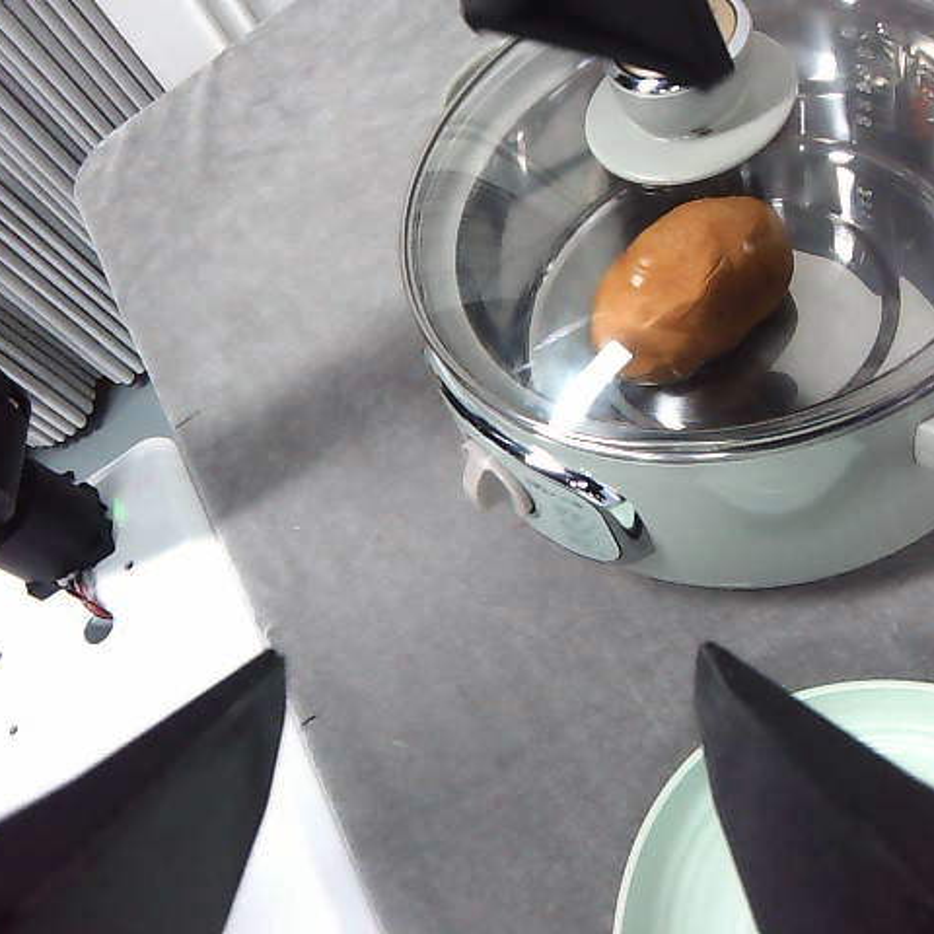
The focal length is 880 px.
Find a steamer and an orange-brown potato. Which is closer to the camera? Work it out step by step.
Steamer: at (765, 506), depth ≈ 29.5 cm
Orange-brown potato: at (693, 288), depth ≈ 34.3 cm
Compare the depths: 29.5 < 34.3
Closer: steamer
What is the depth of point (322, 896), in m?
0.387
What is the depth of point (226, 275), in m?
0.602
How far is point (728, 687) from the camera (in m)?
0.111
